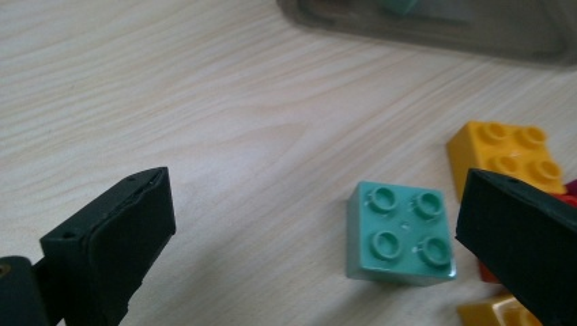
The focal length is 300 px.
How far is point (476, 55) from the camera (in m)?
0.178
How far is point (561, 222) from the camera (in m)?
0.061
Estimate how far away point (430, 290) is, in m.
0.110
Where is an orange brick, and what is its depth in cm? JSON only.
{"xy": [508, 154], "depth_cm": 12.0}
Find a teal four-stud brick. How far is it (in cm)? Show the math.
Location: (398, 235)
Edges: (347, 230), (449, 237)
Size in pixels = √((449 - 347)² + (237 - 230)²) = 102 px
Actual size ≈ 3.4 cm
Depth = focal length × actual size / size in pixels = 300 × 3.4 / 102 = 10.0 cm
